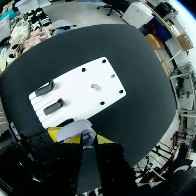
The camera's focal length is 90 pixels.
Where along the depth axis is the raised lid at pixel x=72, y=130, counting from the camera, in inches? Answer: 3 inches
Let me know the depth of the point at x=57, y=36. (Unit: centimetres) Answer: 26 centimetres
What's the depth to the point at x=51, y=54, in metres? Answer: 0.25 metres
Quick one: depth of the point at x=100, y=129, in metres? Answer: 0.27 metres
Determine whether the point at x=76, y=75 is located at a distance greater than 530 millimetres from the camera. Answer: no
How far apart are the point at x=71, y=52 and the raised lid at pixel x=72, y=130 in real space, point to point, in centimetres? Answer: 28 centimetres
